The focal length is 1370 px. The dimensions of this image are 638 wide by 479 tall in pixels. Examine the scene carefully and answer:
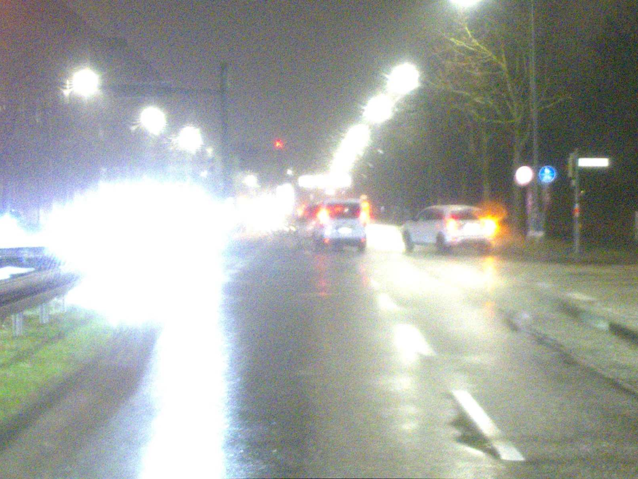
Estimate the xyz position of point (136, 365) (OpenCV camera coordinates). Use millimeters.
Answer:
(-1782, 1225, 13402)

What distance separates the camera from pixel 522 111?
57.6m

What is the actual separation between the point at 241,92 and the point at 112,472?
124 feet

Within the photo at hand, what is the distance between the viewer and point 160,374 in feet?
42.4

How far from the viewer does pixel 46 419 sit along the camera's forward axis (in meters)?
9.85

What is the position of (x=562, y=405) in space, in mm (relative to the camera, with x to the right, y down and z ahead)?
(1948, 1315, 10892)

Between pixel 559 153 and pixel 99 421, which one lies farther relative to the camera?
pixel 559 153

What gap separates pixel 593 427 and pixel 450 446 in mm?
1447

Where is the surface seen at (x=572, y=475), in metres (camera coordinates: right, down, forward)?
(1.50, 1.39, 8.09)

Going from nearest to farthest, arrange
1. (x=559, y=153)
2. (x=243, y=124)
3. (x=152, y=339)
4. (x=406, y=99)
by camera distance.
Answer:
(x=152, y=339) < (x=243, y=124) < (x=559, y=153) < (x=406, y=99)

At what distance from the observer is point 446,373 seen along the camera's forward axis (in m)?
13.0

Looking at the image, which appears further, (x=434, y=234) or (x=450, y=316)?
(x=434, y=234)

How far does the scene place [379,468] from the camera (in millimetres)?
8242

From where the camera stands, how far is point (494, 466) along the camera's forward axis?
8345 millimetres

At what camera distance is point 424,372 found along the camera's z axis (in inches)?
516

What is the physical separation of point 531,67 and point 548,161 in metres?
6.80

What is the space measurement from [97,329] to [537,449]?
6.85 meters

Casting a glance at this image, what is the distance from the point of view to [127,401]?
36.1ft

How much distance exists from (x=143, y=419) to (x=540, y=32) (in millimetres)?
47494

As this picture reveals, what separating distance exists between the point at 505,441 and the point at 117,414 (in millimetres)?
3059

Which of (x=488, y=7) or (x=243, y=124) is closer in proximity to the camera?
(x=243, y=124)

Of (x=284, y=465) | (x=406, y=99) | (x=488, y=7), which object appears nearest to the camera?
(x=284, y=465)

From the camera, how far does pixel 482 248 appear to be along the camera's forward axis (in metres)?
44.5
